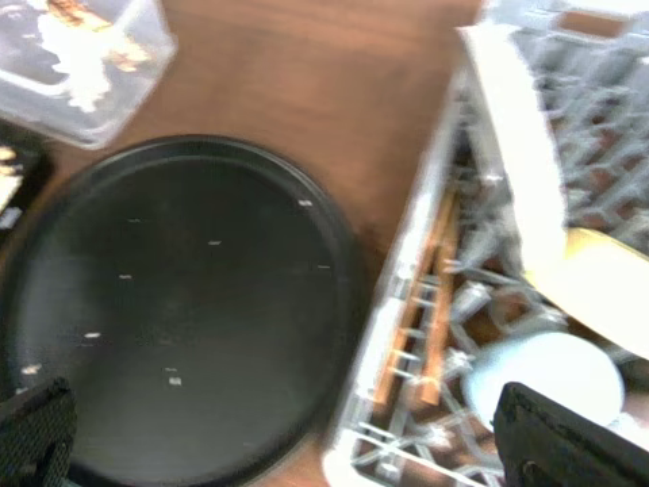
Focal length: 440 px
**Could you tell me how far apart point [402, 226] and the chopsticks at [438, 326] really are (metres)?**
approximately 0.11 metres

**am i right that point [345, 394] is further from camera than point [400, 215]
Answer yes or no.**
no

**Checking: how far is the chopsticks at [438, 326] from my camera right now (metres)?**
approximately 0.41 metres

